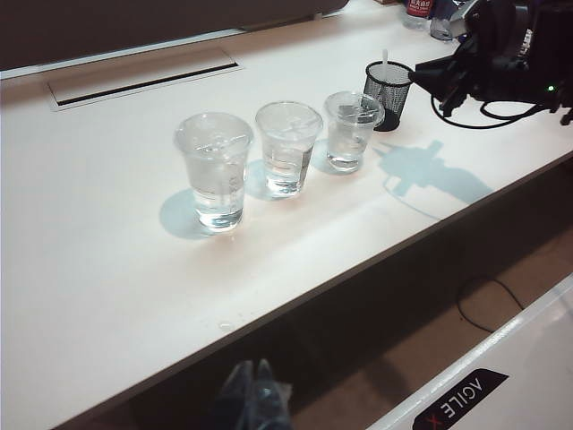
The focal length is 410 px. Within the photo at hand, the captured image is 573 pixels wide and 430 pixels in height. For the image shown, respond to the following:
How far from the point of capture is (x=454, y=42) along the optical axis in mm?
1098

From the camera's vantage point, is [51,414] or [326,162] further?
[326,162]

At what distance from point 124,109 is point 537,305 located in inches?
29.75

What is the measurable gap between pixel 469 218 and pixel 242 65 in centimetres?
123.6

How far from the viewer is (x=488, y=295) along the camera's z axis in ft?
4.821

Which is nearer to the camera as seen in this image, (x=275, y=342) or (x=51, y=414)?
(x=51, y=414)

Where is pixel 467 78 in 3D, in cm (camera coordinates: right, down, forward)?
(23.9, -18.9, 56.1)

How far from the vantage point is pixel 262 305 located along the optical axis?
1.681 ft

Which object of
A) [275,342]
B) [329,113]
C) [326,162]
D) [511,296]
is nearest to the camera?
[329,113]

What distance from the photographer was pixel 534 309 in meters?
0.549

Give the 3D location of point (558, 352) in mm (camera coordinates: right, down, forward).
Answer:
(326, 168, 502)

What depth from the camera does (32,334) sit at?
462 mm

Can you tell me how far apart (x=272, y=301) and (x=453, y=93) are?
372mm

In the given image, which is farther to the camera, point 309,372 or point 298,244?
point 309,372

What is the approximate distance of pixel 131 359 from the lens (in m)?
0.453

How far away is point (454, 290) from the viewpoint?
146.8 centimetres

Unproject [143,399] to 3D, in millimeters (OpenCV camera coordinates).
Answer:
(-411, 503, 1118)

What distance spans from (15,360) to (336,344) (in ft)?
3.232

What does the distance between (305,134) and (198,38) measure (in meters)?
0.576

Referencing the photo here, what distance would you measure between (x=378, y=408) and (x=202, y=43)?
1084 mm

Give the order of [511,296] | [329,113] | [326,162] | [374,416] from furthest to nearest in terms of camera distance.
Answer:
1. [511,296]
2. [374,416]
3. [326,162]
4. [329,113]

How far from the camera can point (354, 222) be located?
621 mm

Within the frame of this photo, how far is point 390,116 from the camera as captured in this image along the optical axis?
77.6 centimetres
